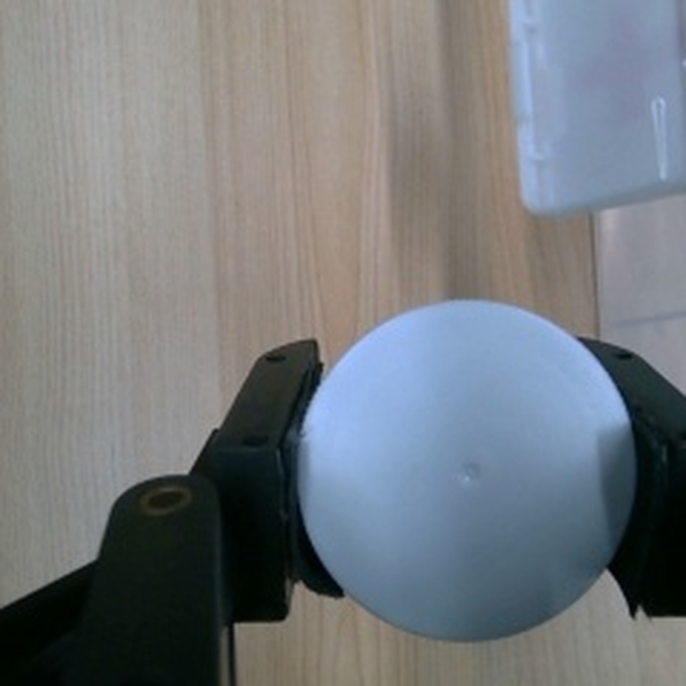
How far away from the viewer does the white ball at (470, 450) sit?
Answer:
7.7cm
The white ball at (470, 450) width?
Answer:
4.2cm
